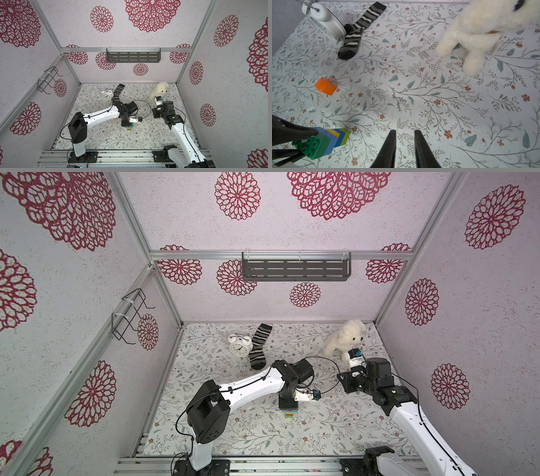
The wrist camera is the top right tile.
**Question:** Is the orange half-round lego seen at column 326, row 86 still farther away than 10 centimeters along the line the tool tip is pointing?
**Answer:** yes

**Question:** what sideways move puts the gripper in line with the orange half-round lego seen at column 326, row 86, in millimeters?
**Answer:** left by 267 millimeters

